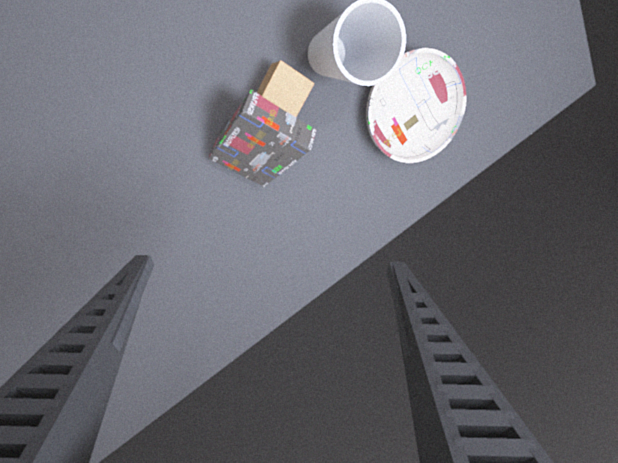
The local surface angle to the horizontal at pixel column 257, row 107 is 39°.
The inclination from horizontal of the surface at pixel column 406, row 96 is 0°.
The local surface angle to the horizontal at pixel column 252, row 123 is 50°.
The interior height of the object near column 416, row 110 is 2.7 centimeters.
